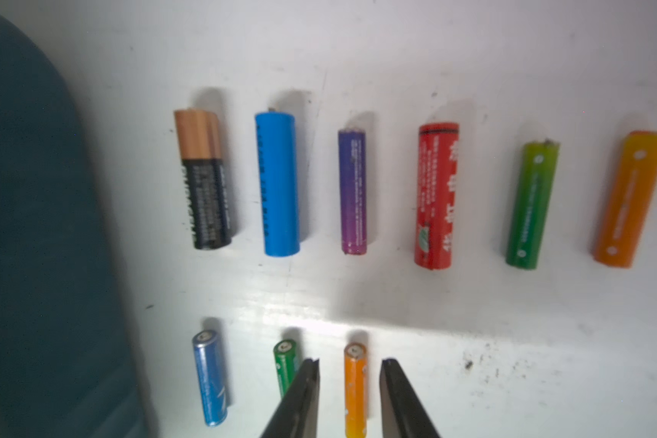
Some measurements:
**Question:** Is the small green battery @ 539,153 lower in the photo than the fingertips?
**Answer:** No.

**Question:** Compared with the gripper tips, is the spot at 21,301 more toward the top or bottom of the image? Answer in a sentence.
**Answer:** The spot at 21,301 is closer to the top edge than the gripper tips.

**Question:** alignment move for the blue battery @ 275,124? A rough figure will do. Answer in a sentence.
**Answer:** The move is 1 inch to the left and 3 inches up.

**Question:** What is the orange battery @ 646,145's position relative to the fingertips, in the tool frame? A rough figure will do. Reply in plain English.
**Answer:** To get to the orange battery @ 646,145: 4 inches to the right, 3 inches up and 1 inch forward.

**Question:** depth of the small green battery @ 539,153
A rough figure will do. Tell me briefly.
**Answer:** Close to 3 inches.

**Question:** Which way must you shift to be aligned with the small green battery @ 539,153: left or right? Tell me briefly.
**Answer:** Easy: right.

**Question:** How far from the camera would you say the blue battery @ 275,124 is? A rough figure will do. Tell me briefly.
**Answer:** It's roughly 3 inches from the lens.

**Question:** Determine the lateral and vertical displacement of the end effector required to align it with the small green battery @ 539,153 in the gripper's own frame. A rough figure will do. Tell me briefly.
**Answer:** Go 3 inches to the right and 3 inches up.

